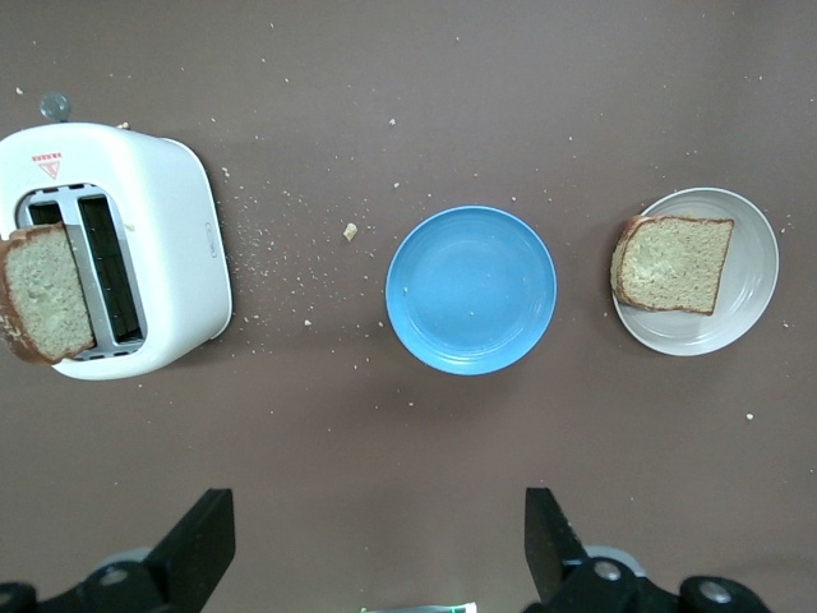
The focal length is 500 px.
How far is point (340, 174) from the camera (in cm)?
56.5
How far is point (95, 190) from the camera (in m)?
0.410
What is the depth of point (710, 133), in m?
0.563
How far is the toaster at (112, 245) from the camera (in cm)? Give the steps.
Real size ≈ 21.7 cm
Edge pixels: (88, 123), (138, 374)
Size in the image = √((138 − 88)² + (374 − 123)²) = 256 px
Distance = focal length × real size ÷ size in the image = 500 × 21.7 ÷ 256 = 42.4 cm
